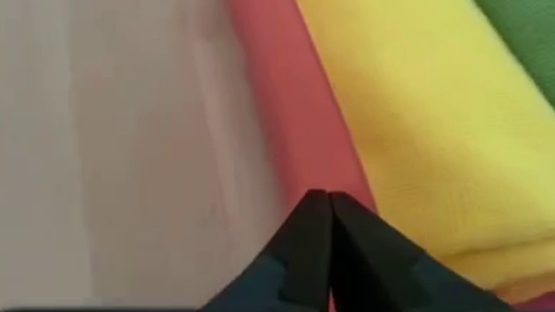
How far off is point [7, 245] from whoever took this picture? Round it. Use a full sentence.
The depth of point [7, 245] is 16 cm.

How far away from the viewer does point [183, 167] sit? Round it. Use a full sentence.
The camera's distance to point [183, 167] comes out to 18 cm.

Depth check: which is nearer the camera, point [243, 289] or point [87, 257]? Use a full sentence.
Between point [243, 289] and point [87, 257], the one that comes first in depth is point [243, 289].

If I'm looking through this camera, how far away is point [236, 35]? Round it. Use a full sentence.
The distance from the camera to point [236, 35] is 21 cm.

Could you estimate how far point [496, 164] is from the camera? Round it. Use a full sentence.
The camera sees point [496, 164] at a depth of 13 cm.

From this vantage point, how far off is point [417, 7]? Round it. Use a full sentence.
Seen from the camera, point [417, 7] lies at a depth of 15 cm.

